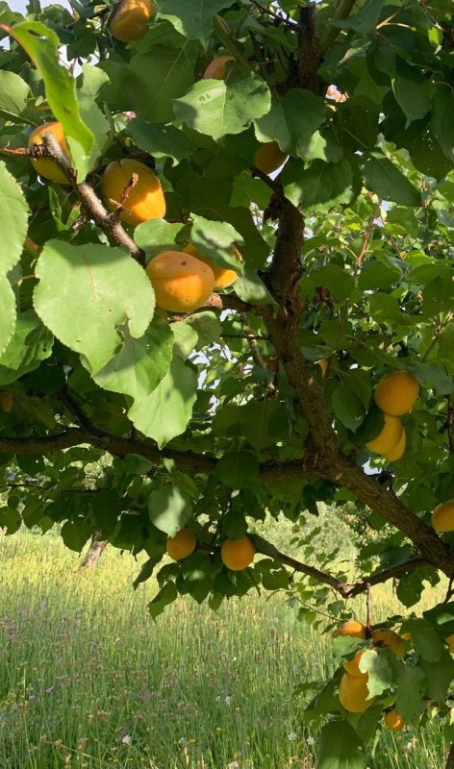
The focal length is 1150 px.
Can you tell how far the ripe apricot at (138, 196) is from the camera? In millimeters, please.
Approximately 823 millimeters.
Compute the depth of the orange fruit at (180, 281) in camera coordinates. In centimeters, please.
73.7 centimeters from the camera.
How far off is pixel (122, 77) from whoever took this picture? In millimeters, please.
The camera is 884 millimeters from pixel (122, 77).
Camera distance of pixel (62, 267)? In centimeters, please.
The depth is 65.6 centimeters.
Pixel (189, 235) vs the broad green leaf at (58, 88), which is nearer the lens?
The broad green leaf at (58, 88) is closer.
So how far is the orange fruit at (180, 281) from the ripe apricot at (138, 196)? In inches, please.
I get 4.5 inches.
